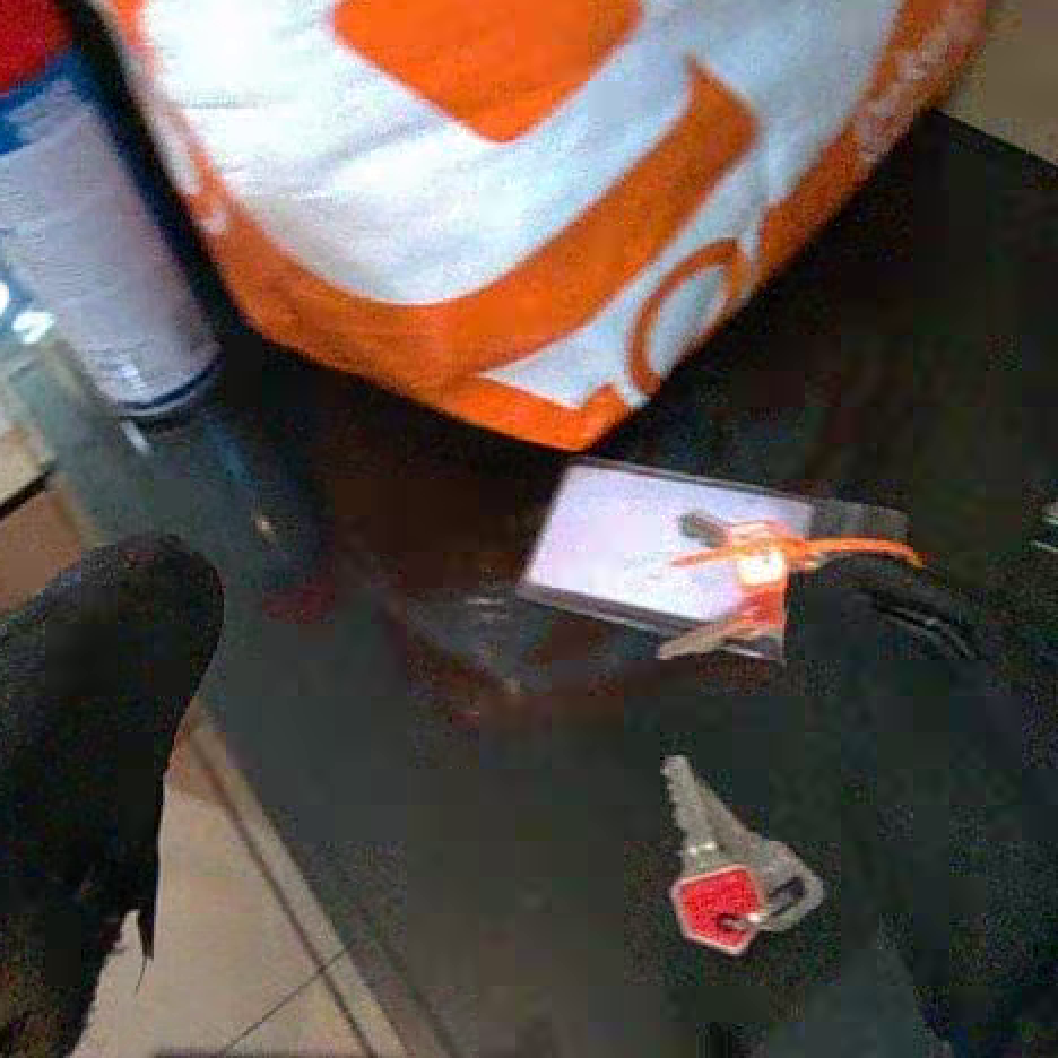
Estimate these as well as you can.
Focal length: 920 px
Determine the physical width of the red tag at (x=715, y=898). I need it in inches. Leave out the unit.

0.9

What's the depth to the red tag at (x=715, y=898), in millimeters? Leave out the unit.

242

